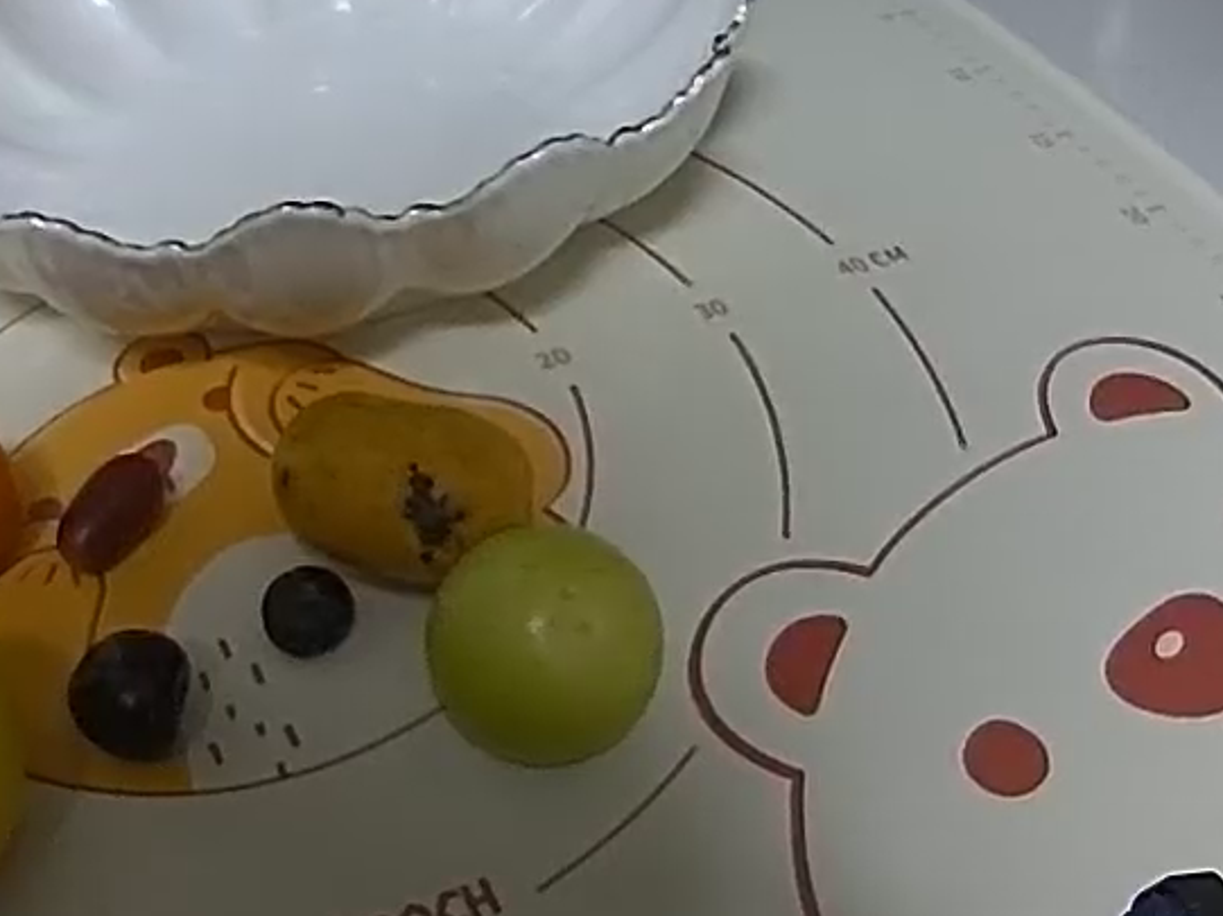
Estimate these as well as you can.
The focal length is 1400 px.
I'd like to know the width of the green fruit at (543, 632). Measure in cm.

Roughly 5 cm

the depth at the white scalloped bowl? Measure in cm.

Roughly 49 cm

